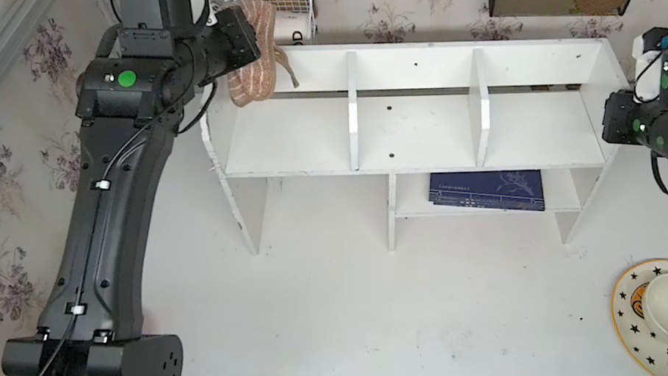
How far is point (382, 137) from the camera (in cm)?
83.0
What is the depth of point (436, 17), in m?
1.137
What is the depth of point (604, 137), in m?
0.687
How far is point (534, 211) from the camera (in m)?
0.883
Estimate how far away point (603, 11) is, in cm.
102.8
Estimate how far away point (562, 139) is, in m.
0.852
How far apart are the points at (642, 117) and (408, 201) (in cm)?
39.0
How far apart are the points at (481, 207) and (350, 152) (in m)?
0.266
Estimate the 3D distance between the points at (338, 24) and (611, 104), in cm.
65.1
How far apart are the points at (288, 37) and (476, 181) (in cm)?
41.3
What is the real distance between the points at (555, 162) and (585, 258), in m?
0.271
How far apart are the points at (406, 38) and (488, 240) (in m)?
0.478
